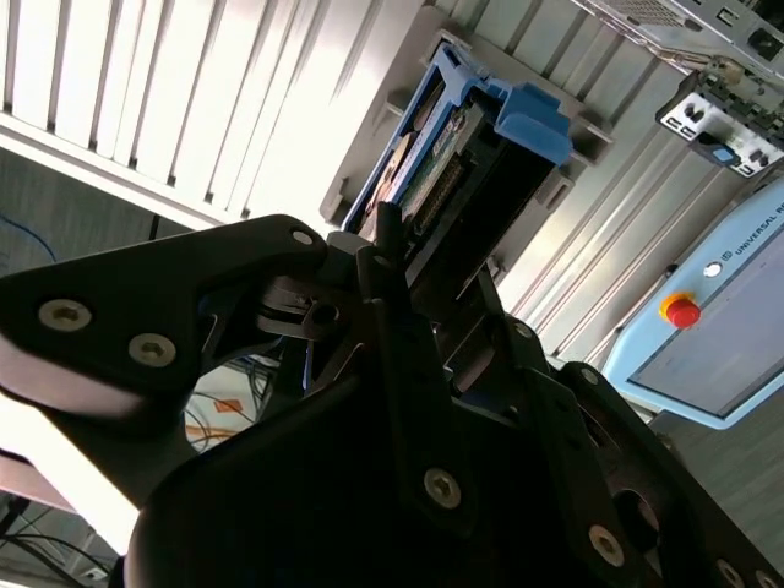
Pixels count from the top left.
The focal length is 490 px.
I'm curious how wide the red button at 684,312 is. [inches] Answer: Around 1.2 in, I'd say.
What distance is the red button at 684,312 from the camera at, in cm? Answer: Roughly 48.5 cm.
